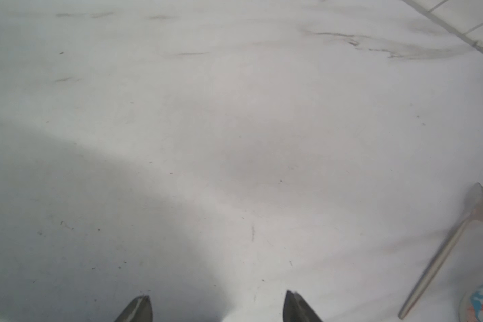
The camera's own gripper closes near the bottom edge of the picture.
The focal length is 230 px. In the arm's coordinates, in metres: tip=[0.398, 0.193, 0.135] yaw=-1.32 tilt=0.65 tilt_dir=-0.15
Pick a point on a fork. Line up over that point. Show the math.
Fork: pixel (476, 206)
Spot straight below the gripper: (183, 255)
Error right in the picture ≈ 0.415 m
Error up in the picture ≈ 0.047 m
Picture right, in the arm's axes = (cos(yaw), sin(yaw)) = (cos(-1.32), sin(-1.32)) = (0.248, -0.969)
Picture up, in the arm's axes = (-sin(yaw), cos(yaw)) = (0.969, 0.248)
Move = error right × picture right + error up × picture up = 0.415 × (0.248, -0.969) + 0.047 × (0.969, 0.248) = (0.148, -0.390) m
Goal = tip + move = (0.398, 0.193) + (0.148, -0.390) = (0.546, -0.197) m
Distance to move = √(0.148² + (-0.390)²) = 0.417 m
Already lined up (within 0.02 m)? 0.417 ≥ 0.02, so no
